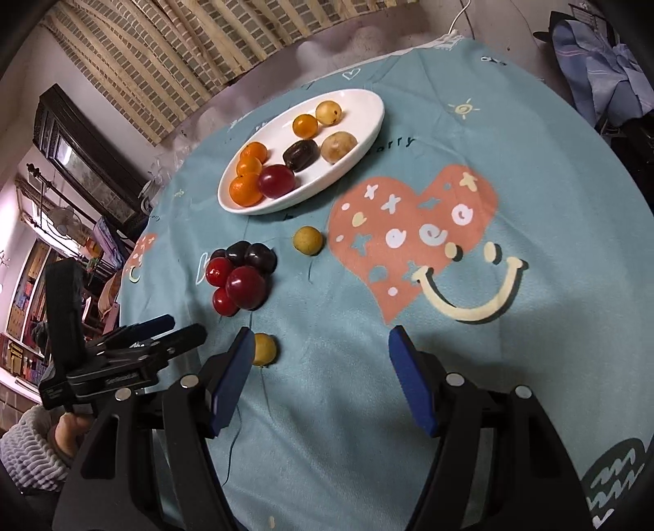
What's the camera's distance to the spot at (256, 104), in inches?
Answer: 38.1 in
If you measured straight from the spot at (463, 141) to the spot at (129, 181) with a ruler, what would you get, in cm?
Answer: 174.9 cm
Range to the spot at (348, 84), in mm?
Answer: 400 mm
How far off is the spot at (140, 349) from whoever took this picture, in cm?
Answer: 13.0 cm
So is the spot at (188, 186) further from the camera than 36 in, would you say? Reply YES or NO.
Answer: NO
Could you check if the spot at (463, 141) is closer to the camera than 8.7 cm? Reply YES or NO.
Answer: NO
